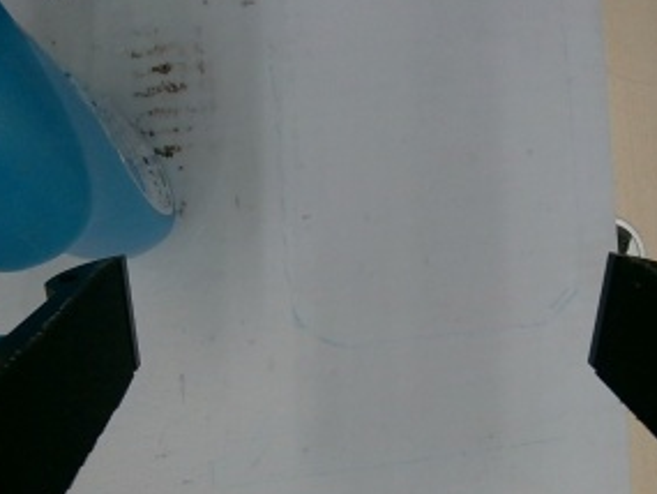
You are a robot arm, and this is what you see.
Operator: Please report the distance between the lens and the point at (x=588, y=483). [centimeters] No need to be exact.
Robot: Roughly 31 centimeters
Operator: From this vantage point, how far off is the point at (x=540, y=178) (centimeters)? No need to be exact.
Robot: Roughly 31 centimeters
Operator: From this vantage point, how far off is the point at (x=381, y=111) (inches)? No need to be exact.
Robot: Roughly 11 inches
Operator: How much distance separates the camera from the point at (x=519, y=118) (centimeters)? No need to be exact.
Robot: Roughly 30 centimeters
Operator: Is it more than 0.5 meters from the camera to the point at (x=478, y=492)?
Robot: No
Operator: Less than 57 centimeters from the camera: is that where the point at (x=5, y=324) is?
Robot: Yes
